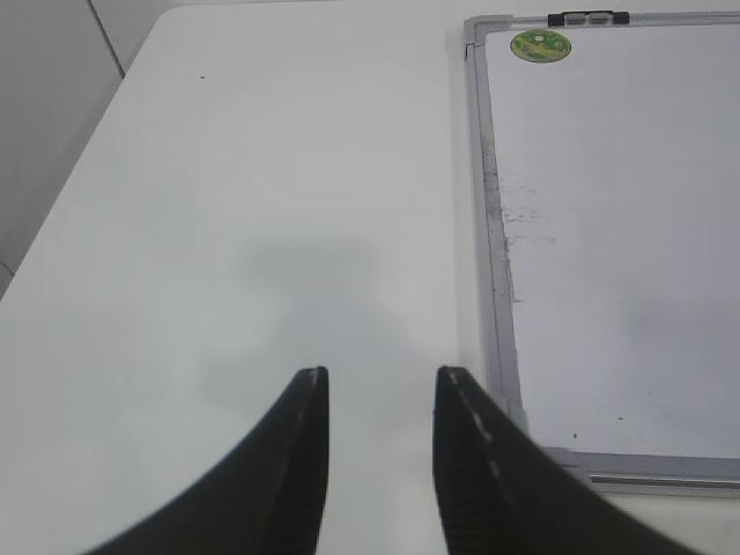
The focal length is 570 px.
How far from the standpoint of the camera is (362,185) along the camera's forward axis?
0.45m

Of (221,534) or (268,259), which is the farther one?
(268,259)

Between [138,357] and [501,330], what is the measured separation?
0.23 meters

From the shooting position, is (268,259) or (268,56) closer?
(268,259)

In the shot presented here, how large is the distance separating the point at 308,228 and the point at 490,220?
0.14 m

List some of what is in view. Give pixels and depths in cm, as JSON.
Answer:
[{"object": "white desk", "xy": [290, 174], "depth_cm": 46.5}, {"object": "blackboard", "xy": [601, 231], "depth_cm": 40.0}, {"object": "round green sticker", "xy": [540, 44], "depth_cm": 54.5}, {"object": "small dark clip", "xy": [590, 17], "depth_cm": 55.7}]

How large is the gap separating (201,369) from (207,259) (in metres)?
0.09

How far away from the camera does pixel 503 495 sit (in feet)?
0.24

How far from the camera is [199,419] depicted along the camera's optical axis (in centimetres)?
33.8

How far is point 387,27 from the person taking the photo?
59.3 cm

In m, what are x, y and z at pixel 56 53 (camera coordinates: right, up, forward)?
(-0.283, 0.185, 0.518)

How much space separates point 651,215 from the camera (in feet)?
1.33

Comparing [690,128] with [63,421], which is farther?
[690,128]

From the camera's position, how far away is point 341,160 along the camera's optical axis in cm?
47.1

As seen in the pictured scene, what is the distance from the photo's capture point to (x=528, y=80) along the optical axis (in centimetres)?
51.3

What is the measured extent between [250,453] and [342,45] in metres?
0.55

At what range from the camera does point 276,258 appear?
16.17 inches

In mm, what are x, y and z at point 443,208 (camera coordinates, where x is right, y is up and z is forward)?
(55, 38, 428)
